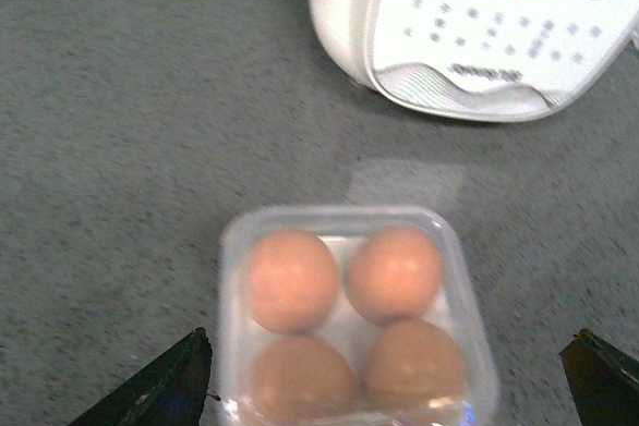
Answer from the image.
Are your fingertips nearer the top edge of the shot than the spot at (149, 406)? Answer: yes
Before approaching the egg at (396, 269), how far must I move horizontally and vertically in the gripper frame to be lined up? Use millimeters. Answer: right by 10 mm / down by 22 mm
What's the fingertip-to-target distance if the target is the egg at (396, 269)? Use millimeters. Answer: 73 mm
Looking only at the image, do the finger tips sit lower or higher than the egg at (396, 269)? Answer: lower
